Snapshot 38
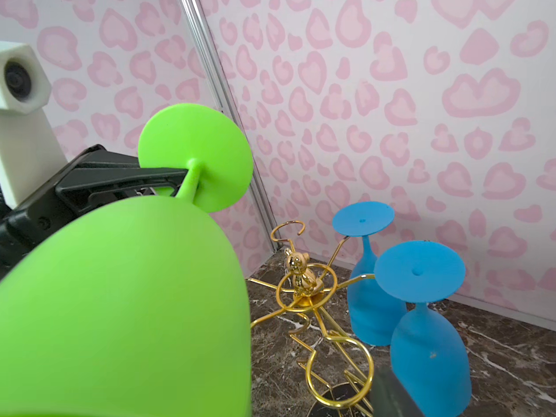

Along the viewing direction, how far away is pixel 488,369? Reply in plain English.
It's 44.2 cm away.

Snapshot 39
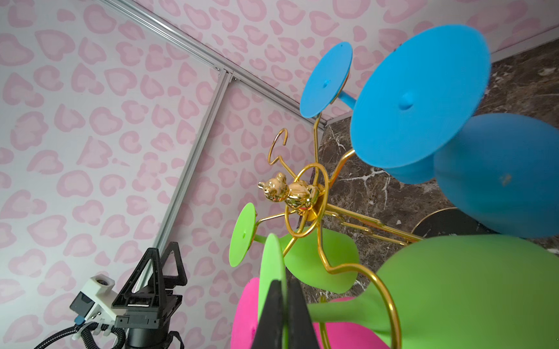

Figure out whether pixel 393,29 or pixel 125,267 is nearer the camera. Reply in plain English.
It looks like pixel 393,29 is nearer.

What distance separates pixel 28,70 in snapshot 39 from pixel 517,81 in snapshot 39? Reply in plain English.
I'd say 101.6 cm.

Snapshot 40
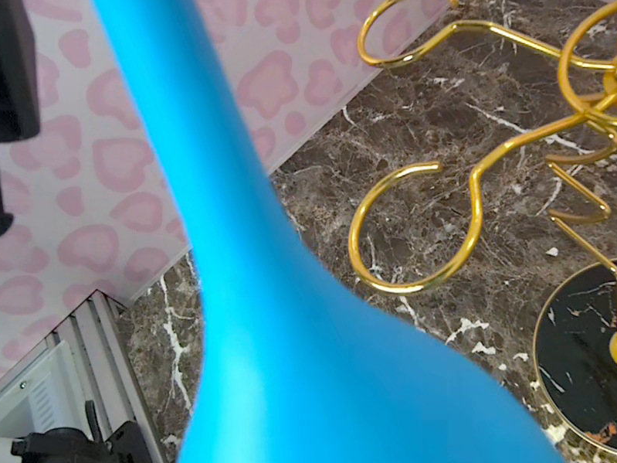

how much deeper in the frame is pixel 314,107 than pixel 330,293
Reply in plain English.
Just about 72.6 cm.

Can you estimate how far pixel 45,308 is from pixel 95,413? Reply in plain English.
It comes to 18.0 cm.

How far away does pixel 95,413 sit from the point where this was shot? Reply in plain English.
64.0 cm, roughly.

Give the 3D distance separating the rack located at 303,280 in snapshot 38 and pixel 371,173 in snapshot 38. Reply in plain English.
~39.6 cm

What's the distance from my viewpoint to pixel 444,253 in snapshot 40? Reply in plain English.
It's about 52.1 cm away.

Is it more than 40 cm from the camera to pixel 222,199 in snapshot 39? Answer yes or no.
Yes.

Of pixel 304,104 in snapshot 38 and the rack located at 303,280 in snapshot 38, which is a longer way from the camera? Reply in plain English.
That's pixel 304,104 in snapshot 38.

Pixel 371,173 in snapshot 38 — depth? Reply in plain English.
Estimated at 62.3 cm.

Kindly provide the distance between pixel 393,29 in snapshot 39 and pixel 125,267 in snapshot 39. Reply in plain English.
Roughly 85.1 cm.

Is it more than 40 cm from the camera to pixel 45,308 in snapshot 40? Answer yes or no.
Yes.

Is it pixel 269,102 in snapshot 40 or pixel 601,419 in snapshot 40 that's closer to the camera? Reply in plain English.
Pixel 601,419 in snapshot 40 is closer to the camera.

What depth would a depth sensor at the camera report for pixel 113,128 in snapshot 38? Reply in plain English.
It's about 67.6 cm away.

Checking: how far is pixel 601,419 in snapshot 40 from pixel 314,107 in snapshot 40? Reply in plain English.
Around 57.2 cm.

